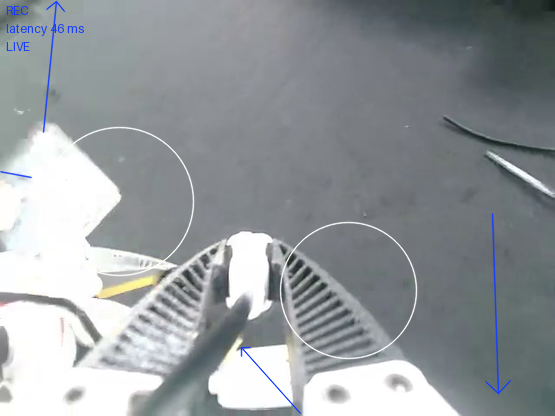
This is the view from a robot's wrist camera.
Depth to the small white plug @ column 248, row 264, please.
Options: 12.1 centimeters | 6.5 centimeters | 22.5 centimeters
12.1 centimeters
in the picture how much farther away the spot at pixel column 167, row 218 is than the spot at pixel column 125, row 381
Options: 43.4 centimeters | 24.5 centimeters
24.5 centimeters
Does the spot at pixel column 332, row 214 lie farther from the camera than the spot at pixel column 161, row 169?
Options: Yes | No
No
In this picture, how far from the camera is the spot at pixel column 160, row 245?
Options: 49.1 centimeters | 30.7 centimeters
30.7 centimeters
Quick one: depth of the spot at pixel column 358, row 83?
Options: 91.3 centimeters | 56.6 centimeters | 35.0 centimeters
35.0 centimeters
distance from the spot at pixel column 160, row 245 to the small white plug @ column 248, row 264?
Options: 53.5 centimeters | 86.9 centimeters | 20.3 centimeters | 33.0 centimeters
20.3 centimeters
